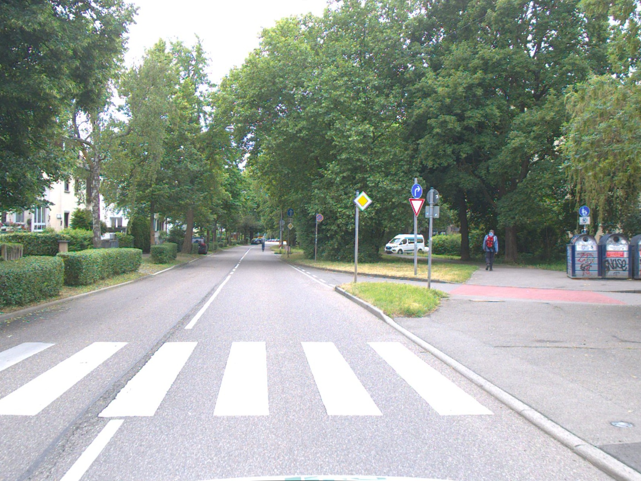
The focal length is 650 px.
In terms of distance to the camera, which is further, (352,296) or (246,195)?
(246,195)

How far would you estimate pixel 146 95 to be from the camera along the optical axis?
27.7 meters

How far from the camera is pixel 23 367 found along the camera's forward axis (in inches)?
297

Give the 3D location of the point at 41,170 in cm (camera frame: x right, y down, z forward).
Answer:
(-564, -135, 1289)

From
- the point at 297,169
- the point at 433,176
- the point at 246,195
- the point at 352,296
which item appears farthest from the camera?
the point at 246,195

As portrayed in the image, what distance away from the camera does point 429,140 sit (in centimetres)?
3608

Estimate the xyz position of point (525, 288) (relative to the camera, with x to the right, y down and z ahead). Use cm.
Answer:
(703, 158, 2238)

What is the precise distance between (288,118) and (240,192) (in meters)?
35.9

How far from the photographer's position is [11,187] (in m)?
12.6

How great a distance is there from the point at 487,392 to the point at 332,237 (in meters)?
36.8

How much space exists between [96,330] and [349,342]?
4265mm

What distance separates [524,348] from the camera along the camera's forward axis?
9032 mm

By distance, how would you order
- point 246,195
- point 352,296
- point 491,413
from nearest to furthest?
1. point 491,413
2. point 352,296
3. point 246,195

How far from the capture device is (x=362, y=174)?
38769 millimetres

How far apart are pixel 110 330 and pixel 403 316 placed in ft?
17.7

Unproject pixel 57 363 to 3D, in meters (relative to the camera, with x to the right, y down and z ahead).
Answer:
(-3.20, 1.42, 7.77)

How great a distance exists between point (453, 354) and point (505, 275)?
64.3ft

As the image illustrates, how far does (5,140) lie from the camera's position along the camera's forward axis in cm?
1479

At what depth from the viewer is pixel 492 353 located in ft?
28.5

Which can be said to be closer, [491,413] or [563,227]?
[491,413]

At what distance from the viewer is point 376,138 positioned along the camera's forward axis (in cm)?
4642

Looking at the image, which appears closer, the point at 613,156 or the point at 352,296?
the point at 613,156

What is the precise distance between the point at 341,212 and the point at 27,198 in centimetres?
2626
